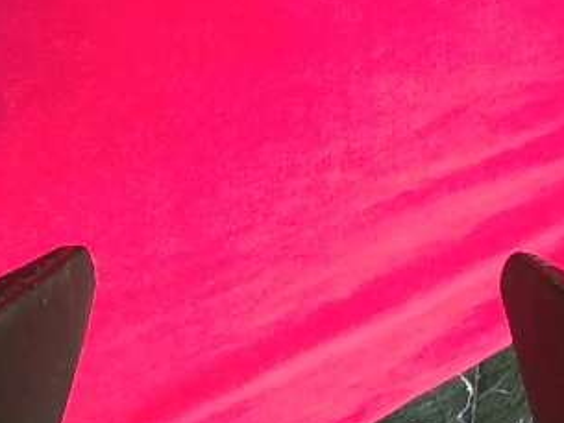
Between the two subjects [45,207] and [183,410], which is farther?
[183,410]

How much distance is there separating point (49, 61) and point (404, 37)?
9.9 centimetres

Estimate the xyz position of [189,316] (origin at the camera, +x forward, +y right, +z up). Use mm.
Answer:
(232, -29, -33)

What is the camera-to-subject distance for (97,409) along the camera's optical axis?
9.33 inches

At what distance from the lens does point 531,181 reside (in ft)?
0.881

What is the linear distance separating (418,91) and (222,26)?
2.76 inches

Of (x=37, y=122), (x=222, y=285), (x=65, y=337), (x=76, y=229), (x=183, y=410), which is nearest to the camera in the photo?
(x=65, y=337)

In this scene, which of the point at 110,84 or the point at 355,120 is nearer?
the point at 110,84

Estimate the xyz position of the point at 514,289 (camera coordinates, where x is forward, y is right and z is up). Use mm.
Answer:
(144, 47, -15)

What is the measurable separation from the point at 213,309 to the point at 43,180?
7.4 centimetres

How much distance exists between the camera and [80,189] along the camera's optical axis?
0.625 ft

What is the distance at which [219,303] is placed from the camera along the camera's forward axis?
0.234 meters

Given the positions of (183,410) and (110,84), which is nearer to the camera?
(110,84)

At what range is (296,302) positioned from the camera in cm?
24.9

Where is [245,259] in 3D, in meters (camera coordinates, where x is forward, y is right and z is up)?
(0.228, -0.011, -0.015)

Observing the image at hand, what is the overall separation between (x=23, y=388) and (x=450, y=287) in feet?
0.647

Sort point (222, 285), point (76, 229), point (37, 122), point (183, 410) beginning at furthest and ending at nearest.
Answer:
point (183, 410) > point (222, 285) > point (76, 229) > point (37, 122)

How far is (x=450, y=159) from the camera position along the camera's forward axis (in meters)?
0.243

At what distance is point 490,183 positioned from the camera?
0.259 metres

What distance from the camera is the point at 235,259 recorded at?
0.227 metres

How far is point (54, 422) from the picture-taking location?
131 mm

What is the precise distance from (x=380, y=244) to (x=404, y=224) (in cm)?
1.1
